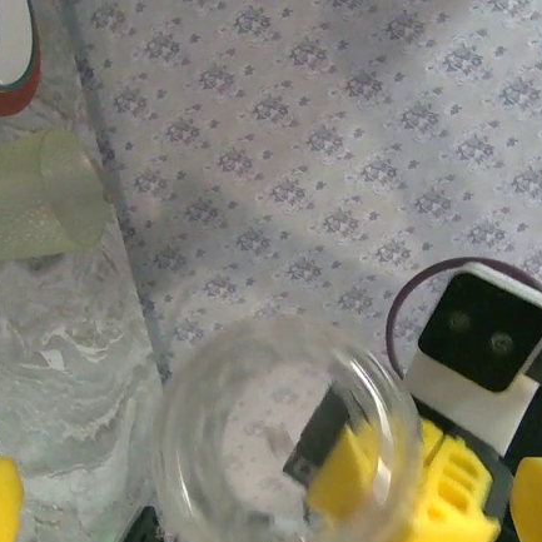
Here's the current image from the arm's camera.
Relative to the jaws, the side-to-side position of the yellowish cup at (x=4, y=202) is 6 inches to the left.
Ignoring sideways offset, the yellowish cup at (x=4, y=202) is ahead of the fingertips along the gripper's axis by 9 inches.
